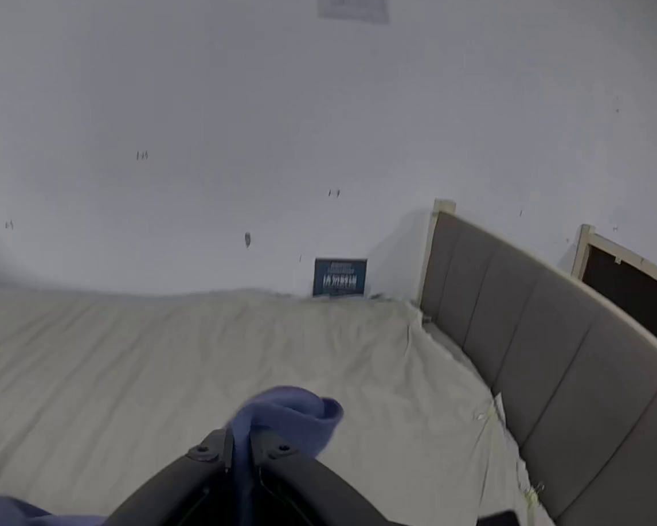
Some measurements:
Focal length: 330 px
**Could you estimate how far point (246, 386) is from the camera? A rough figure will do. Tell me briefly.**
61 cm.

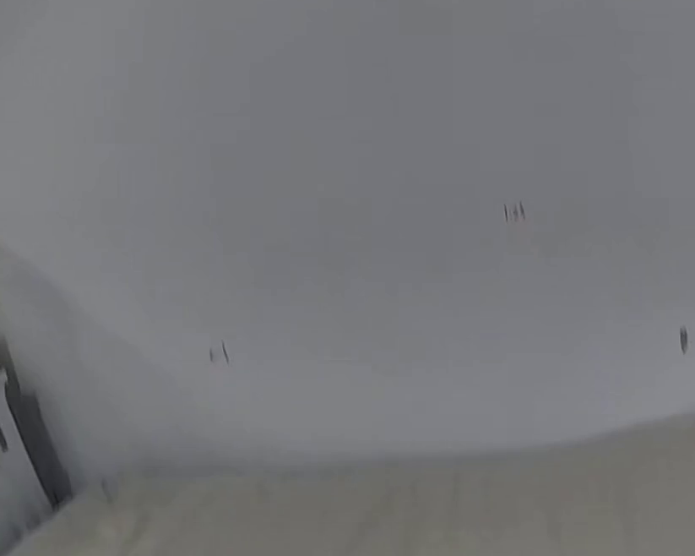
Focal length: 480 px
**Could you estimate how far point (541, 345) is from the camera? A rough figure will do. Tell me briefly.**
87 cm.

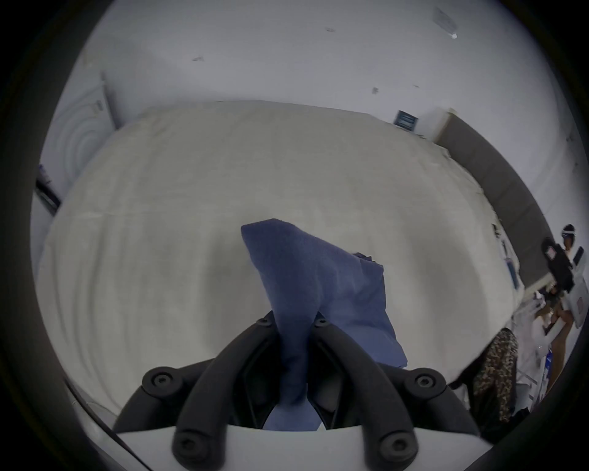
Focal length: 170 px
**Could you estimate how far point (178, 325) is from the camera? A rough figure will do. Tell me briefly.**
18 cm.

